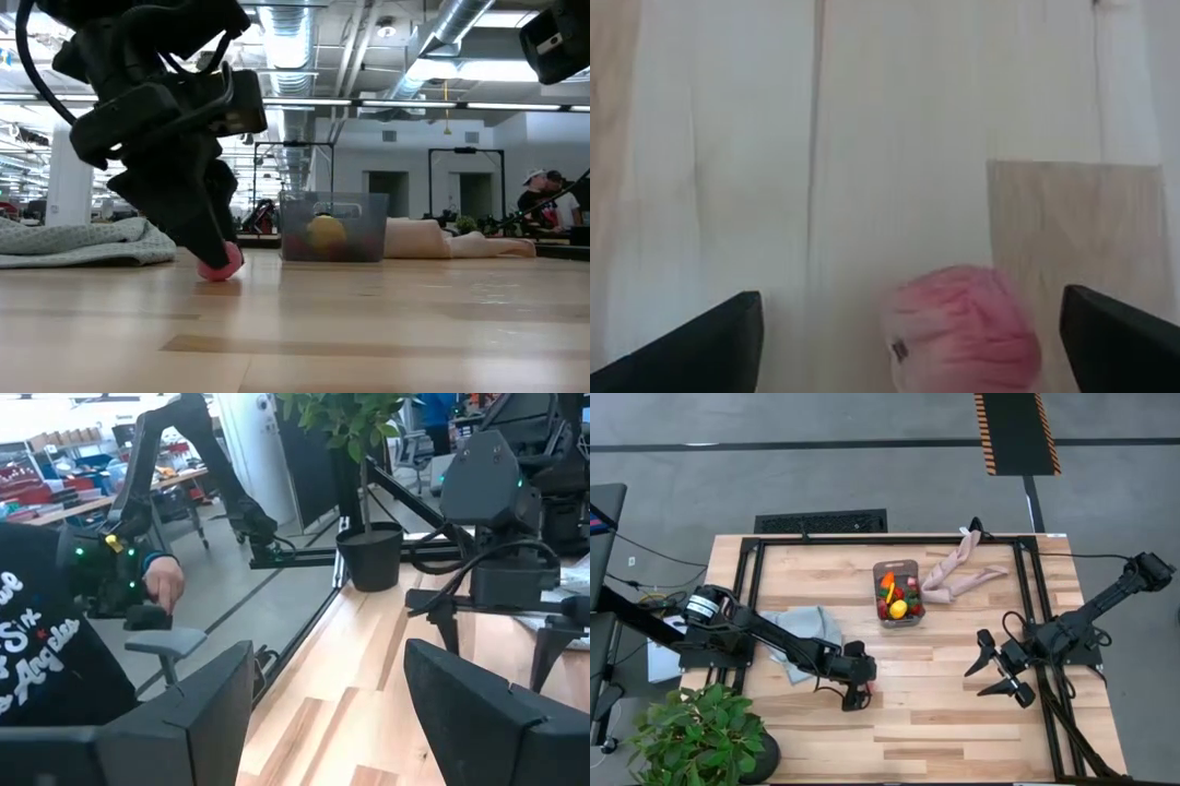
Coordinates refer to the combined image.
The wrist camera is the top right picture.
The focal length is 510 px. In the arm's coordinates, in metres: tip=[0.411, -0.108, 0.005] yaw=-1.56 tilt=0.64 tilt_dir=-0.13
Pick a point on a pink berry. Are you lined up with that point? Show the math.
Pink berry: at (961, 345)
Where the gripper would land if lowered vertically: (909, 310)
Gap right in the picture ≈ 0.007 m
Gap up in the picture ≈ -0.007 m
Picture right, in the arm's axes = (cos(yaw), sin(yaw)) = (cos(-1.56), sin(-1.56)) = (0.011, -1.000)
Picture up, in the arm's axes = (-sin(yaw), cos(yaw)) = (1.000, 0.011)
Move = gap right · picture right + gap up · picture up = 0.007 · (0.011, -1.000) + (-0.007) · (1.000, 0.011) = (-0.007, -0.007) m
Goal = tip + move = (0.411, -0.108) + (-0.007, -0.007) = (0.404, -0.115) m
Length of the move = √((-0.007)² + (-0.007)²) = 0.010 m
Lined up (within 0.02 m)? 0.010 < 0.02, so yes
